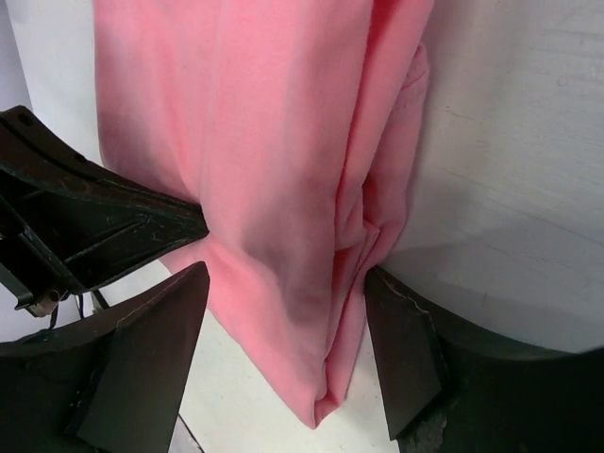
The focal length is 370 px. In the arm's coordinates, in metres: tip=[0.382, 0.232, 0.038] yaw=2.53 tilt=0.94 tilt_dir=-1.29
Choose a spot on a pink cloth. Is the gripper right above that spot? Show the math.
Pink cloth: at (271, 112)
Where the gripper would land: (286, 273)
Gap right in the picture ≈ -0.003 m
Gap up in the picture ≈ 0.062 m
Picture right, in the arm's axes = (cos(yaw), sin(yaw)) = (cos(2.53), sin(2.53)) = (-0.819, 0.574)
Picture up, in the arm's axes = (-sin(yaw), cos(yaw)) = (-0.574, -0.819)
Move = gap right · picture right + gap up · picture up = -0.003 · (-0.819, 0.574) + 0.062 · (-0.574, -0.819) = (-0.033, -0.052) m
Goal = tip + move = (0.382, 0.232) + (-0.033, -0.052) = (0.349, 0.180) m
Length of the move = √((-0.033)² + (-0.052)²) = 0.062 m
Lined up (within 0.02 m)? 0.062 ≥ 0.02, so no
